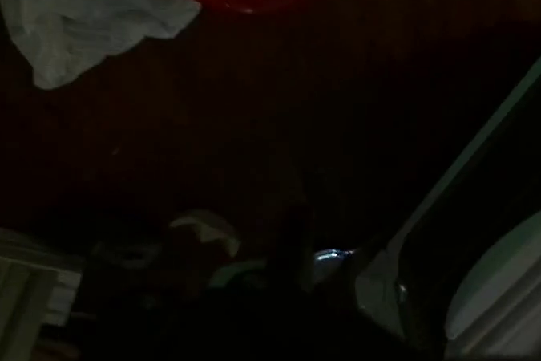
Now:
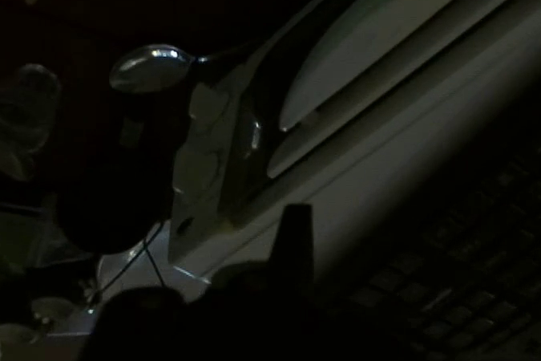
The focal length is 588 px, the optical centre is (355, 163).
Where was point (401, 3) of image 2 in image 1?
[512, 262]
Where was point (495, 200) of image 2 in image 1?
out of view
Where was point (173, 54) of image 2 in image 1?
[330, 255]
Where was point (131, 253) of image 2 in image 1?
out of view
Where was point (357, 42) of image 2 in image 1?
[489, 288]
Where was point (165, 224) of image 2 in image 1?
out of view
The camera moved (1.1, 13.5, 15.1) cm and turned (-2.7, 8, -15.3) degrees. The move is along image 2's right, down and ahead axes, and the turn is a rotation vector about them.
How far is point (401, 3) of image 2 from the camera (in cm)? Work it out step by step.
Same point in image 1: (512, 262)
Lens distortion: small
Corrected for the turn = (512, 262) rotated by (2.7, -8, 15.3) degrees = (400, 258)
Disparity in y = 258 - 3 = 255 px
Pixels from centre = 258 - 163 = 95 px
Depth = (focal length * move down - pixels from centre * move ahead) / disparity = (588 * 13.5 - 95 * 15.1) / 255 = (7938 - 1434.5) / 255 = 6503.5 / 255 = 25.5 cm
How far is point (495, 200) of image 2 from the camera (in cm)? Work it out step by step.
Same point in image 1: out of view, so can't triangulate
Depth: about 31.3 cm
